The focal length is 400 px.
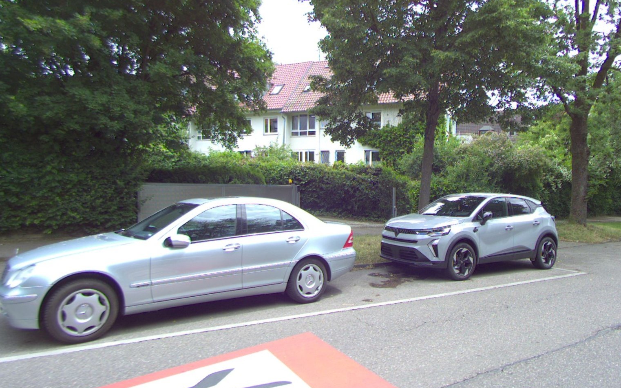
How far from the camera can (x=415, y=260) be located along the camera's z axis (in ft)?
23.4

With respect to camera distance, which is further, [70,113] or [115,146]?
[115,146]

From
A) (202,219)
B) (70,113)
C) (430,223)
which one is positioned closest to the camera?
(202,219)

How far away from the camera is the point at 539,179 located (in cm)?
2079

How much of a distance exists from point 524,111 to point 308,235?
790 centimetres

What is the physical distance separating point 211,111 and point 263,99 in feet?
13.3

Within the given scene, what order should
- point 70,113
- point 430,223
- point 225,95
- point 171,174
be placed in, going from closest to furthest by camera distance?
point 430,223 → point 70,113 → point 225,95 → point 171,174

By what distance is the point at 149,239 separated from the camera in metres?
4.51

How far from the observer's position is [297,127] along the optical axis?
31954 millimetres

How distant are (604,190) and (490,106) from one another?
63.5 ft

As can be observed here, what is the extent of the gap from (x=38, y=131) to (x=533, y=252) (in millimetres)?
11271

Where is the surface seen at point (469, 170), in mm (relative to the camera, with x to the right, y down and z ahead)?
(7446, -1069, 18451)

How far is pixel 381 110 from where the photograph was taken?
2902 cm

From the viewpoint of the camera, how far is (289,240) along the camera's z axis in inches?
212

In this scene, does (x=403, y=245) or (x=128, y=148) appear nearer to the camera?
(x=403, y=245)

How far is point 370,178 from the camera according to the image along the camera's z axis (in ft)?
53.5

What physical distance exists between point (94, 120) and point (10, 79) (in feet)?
6.64

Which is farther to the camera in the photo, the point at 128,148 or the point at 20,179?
the point at 128,148

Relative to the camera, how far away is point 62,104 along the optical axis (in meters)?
8.90

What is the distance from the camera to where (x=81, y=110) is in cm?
905

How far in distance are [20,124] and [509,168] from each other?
18.3 metres

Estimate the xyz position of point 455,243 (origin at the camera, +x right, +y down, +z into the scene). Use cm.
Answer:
(264, 86, 719)

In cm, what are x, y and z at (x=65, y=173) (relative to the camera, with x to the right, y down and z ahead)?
(-571, -47, 970)
